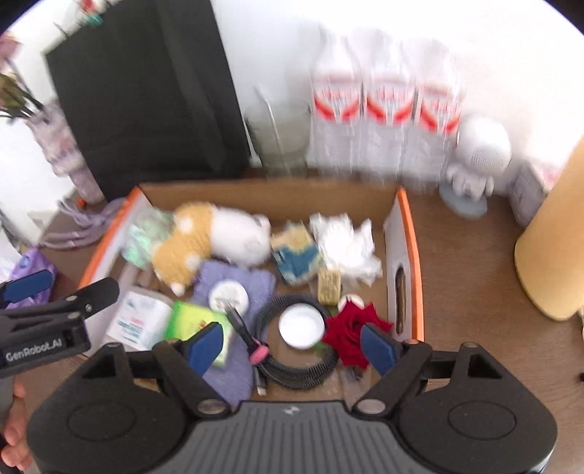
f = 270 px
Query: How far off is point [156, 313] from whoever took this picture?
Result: 0.240 meters
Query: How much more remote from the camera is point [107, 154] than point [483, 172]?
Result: 0.047 meters
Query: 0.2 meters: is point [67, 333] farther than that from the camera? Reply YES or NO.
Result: NO
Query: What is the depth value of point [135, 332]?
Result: 0.226 meters
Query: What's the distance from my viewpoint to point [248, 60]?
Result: 0.286 meters
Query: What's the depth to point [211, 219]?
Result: 0.286 meters
